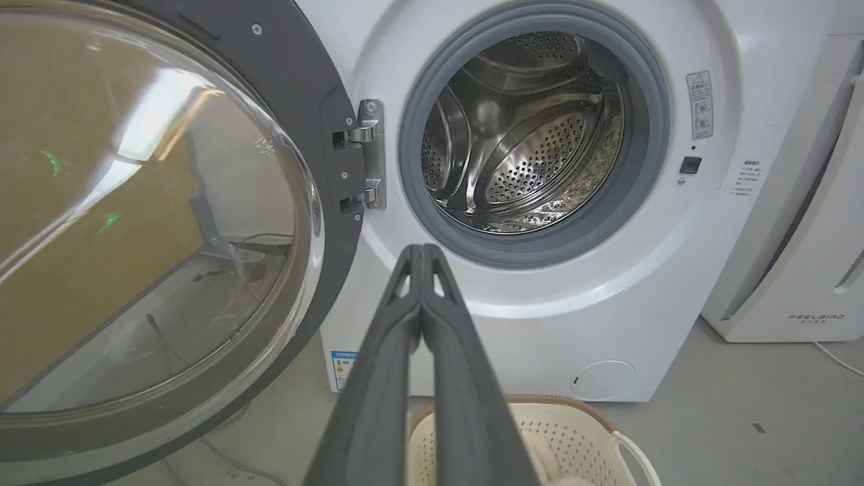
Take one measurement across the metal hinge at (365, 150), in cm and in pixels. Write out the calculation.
Physical span ≈ 13.5 cm
Endpoints: (364, 99), (367, 207)
Span in the image = √((367 − 364)² + (207 − 99)²) = 108 px
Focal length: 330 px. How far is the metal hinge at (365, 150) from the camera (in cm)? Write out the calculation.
Depth = focal length × physical span ÷ span in the image = 330 × 13.5 ÷ 108 = 41.2 cm
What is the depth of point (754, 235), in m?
0.69
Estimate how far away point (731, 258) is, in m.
0.74
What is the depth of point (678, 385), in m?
0.67
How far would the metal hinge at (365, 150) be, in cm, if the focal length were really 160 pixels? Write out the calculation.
Depth = focal length × physical span ÷ span in the image = 160 × 13.5 ÷ 108 = 20.0 cm
